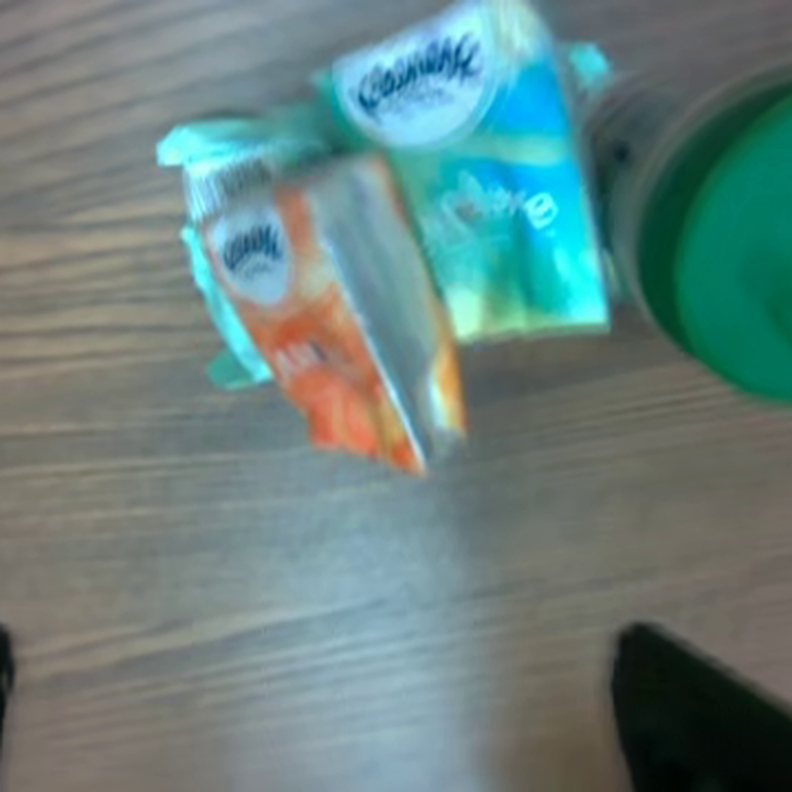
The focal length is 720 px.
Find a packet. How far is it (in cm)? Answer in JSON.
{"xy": [311, 243], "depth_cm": 15.1}
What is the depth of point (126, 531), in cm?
27.1
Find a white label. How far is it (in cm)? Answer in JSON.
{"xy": [416, 80], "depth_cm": 14.7}
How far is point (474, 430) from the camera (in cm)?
24.6
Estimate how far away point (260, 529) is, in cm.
26.8
